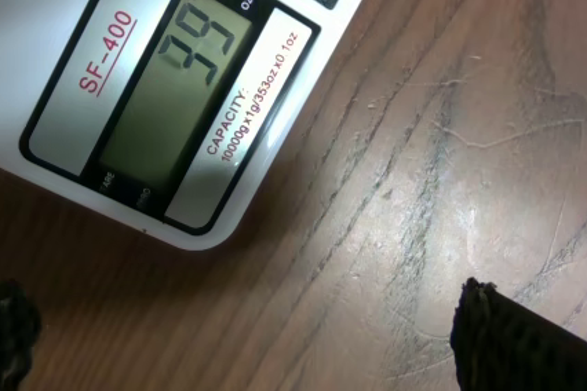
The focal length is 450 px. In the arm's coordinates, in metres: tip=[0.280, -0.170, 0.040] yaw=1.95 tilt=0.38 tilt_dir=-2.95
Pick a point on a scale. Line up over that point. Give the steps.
Scale: pixel (113, 65)
Where the gripper would land: (234, 244)
Offset right in the picture: about -0.032 m
Offset up in the picture: about 0.054 m
Picture right, in the arm's axes = (cos(yaw), sin(yaw)) = (cos(1.95), sin(1.95)) = (-0.370, 0.929)
Picture up, in the arm's axes = (-sin(yaw), cos(yaw)) = (-0.929, -0.370)
Move = offset right * picture right + offset up * picture up = -0.032 * (-0.370, 0.929) + 0.054 * (-0.929, -0.370) = (-0.038, -0.050) m
New position = tip + move = (0.280, -0.170) + (-0.038, -0.050) = (0.242, -0.220) m
Length of the move = sqrt((-0.038)^2 + (-0.050)^2) = 0.063 m
Lined up before the move (within 0.02 m)? 0.063 >= 0.02, so no
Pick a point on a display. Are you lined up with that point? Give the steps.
Display: pixel (206, 32)
Where the gripper would land: (234, 244)
Offset right in the picture: about -0.009 m
Offset up in the picture: about 0.064 m
Picture right, in the arm's axes = (cos(yaw), sin(yaw)) = (cos(1.95), sin(1.95)) = (-0.370, 0.929)
Picture up, in the arm's axes = (-sin(yaw), cos(yaw)) = (-0.929, -0.370)
Move = offset right * picture right + offset up * picture up = -0.009 * (-0.370, 0.929) + 0.064 * (-0.929, -0.370) = (-0.056, -0.032) m
New position = tip + move = (0.280, -0.170) + (-0.056, -0.032) = (0.224, -0.202) m
Length of the move = sqrt((-0.056)^2 + (-0.032)^2) = 0.064 m
Lined up (within 0.02 m)? 0.064 >= 0.02, so no
